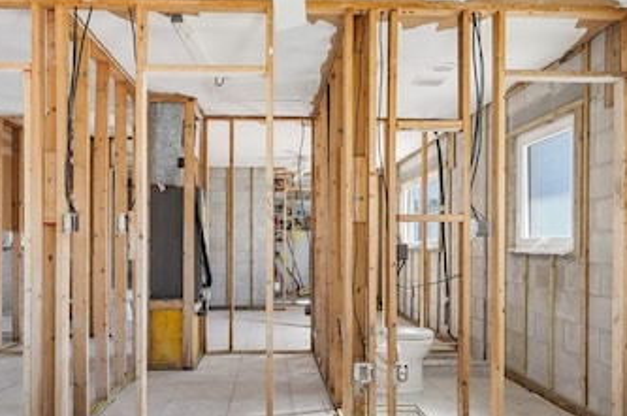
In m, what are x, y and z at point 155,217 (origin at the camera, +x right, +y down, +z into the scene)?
(-1.48, 0.10, 5.69)

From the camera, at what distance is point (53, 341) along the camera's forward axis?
3376 millimetres

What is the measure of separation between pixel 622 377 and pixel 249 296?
8201mm

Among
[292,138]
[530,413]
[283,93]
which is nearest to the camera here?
[530,413]

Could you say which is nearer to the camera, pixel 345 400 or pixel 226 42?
pixel 345 400

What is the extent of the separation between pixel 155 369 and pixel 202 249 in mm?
1220

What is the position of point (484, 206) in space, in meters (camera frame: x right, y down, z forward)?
(1.63, 0.00, 5.98)

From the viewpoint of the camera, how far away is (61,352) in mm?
3261

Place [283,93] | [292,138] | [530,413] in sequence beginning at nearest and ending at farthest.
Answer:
[530,413]
[283,93]
[292,138]

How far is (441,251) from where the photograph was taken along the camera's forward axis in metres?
6.67

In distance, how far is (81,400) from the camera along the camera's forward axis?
12.5ft

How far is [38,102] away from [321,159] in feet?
8.47

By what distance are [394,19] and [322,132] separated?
1.91m

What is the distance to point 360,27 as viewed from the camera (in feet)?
11.9

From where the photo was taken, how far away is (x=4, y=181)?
681 centimetres

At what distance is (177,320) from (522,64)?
3.60m

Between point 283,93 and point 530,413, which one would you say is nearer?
point 530,413

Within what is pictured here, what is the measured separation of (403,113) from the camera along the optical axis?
21.4 ft

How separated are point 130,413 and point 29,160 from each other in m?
1.84

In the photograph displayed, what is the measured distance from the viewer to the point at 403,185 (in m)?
9.62

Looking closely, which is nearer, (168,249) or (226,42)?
(226,42)

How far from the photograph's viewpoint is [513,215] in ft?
17.8

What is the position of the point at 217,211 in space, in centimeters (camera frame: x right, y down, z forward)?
(-179, 9, 1137)
